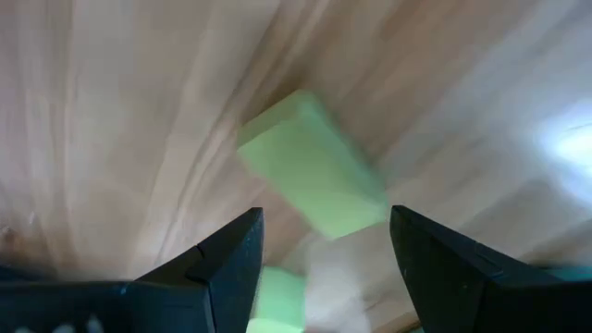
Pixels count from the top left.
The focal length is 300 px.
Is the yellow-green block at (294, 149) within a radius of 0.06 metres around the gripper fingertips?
yes

